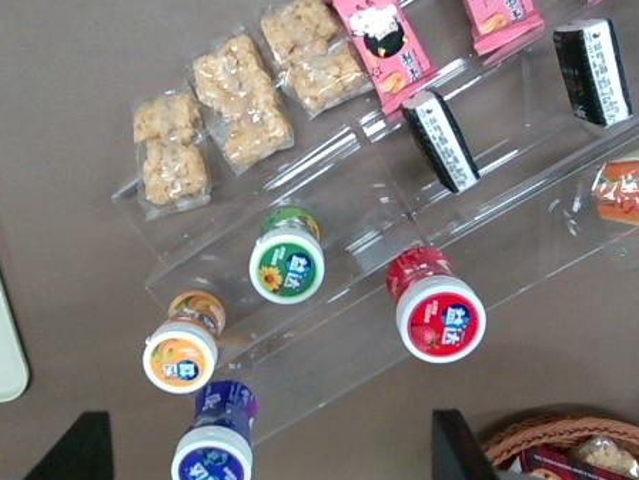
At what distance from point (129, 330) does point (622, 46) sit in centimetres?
57.8

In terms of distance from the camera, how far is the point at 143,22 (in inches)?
20.05

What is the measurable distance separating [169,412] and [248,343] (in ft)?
0.526

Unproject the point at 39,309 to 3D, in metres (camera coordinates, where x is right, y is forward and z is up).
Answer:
(-0.306, 0.594, -0.075)

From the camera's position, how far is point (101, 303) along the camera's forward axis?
1.946ft

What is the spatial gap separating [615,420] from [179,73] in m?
0.578

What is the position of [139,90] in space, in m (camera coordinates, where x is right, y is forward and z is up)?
(-0.176, 0.528, 0.145)

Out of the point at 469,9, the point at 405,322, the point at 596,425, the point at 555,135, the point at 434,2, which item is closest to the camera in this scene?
the point at 405,322

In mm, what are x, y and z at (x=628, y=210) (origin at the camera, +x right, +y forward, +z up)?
(218, 389, 21)

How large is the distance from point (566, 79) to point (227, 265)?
360mm

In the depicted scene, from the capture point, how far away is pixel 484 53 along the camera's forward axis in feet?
1.546

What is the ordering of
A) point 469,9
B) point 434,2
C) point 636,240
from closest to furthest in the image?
1. point 636,240
2. point 469,9
3. point 434,2

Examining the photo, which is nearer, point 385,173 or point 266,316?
point 385,173

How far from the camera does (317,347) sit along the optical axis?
0.608 meters

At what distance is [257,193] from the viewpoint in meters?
0.557

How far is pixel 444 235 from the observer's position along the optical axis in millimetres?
571

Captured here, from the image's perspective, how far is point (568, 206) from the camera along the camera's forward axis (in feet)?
1.854

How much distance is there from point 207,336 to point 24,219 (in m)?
0.276

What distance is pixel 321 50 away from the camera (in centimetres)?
48.1

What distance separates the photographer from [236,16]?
508 millimetres

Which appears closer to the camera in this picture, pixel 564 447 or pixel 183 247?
pixel 183 247

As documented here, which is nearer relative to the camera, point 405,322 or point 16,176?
point 405,322

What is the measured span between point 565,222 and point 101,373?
530 millimetres
